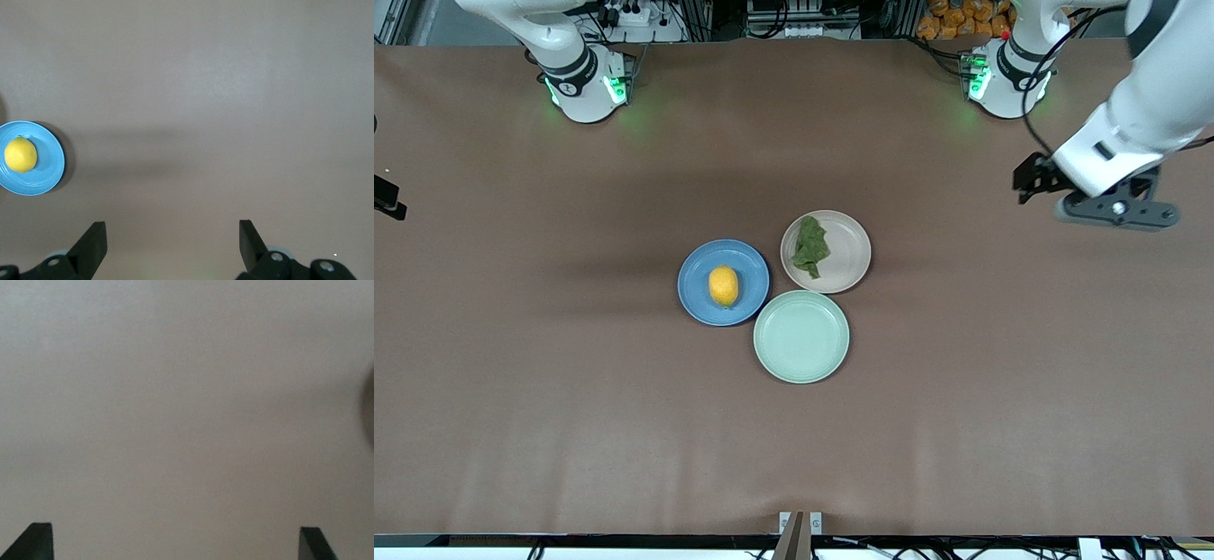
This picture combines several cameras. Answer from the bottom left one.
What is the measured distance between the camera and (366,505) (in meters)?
0.577

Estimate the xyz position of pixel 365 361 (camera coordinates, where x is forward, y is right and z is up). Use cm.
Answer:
(52.0, 22.7, 7.5)

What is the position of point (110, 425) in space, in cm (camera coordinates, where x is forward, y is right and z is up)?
(56.3, -10.2, -0.7)

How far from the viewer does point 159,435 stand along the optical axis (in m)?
0.563

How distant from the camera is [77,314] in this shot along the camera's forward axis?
20.60 inches

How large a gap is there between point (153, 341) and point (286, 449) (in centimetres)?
22.6

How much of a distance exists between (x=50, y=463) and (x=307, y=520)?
365 millimetres

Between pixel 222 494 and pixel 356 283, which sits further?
pixel 222 494

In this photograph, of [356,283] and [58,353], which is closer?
[356,283]

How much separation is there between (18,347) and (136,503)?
26.1 cm

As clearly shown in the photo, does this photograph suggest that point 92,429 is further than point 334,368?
Yes

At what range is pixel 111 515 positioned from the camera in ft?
1.972

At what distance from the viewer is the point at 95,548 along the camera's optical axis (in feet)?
2.026

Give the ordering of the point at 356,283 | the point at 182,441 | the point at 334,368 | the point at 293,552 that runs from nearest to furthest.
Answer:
1. the point at 356,283
2. the point at 334,368
3. the point at 182,441
4. the point at 293,552

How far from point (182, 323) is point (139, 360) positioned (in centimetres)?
7.3

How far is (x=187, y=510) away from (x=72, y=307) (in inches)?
12.32

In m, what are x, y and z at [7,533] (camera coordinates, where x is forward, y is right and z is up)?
(0.619, -0.257, -0.162)

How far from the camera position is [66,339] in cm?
53.3

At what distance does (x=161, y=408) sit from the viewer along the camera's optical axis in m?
0.552

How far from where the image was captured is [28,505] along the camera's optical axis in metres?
0.604

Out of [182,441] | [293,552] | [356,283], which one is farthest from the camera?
[293,552]

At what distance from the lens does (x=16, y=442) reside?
1.897 ft

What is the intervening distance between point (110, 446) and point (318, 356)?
298mm
